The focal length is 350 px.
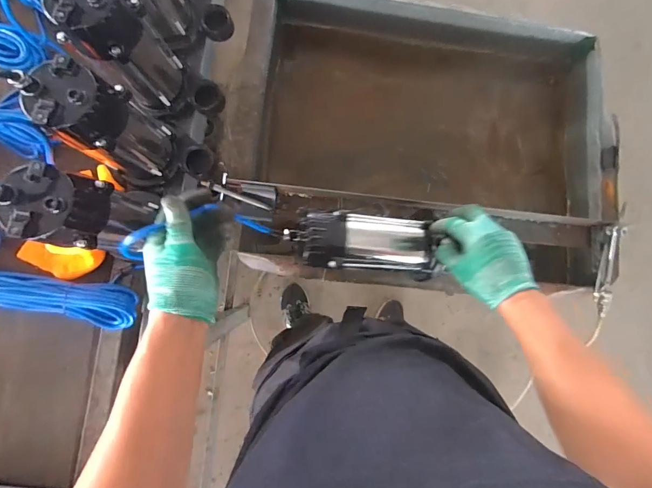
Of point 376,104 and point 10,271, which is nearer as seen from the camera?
point 10,271

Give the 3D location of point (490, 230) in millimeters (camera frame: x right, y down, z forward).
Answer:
(214, -18, 446)

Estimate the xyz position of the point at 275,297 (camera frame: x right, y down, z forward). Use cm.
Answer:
(-19.1, 20.0, 138.6)

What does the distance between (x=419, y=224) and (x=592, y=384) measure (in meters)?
0.29

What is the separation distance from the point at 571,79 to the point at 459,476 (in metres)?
0.91

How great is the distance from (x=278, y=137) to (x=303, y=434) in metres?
0.66

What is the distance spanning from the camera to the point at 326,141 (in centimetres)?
83.2

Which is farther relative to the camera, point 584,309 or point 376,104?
point 376,104

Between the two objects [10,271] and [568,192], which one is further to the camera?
[568,192]

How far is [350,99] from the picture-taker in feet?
2.67

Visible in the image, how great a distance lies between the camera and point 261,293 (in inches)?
54.21

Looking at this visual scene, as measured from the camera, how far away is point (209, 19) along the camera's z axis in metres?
0.63

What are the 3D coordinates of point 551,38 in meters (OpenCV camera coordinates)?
(0.505, -0.461, 0.742)

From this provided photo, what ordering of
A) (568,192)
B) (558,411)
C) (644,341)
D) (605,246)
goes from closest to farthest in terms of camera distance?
(558,411) → (605,246) → (568,192) → (644,341)

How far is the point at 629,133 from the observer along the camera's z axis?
1.56 metres

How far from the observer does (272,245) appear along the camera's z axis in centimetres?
73.0

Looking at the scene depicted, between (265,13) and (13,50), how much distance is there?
1.420ft

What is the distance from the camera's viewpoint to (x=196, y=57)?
65.7 cm

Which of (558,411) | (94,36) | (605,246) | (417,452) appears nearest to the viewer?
(417,452)

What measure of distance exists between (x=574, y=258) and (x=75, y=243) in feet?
2.93

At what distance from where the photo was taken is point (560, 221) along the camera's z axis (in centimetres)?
66.1

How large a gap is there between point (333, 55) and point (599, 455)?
814 millimetres

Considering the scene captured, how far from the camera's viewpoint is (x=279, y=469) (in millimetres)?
243
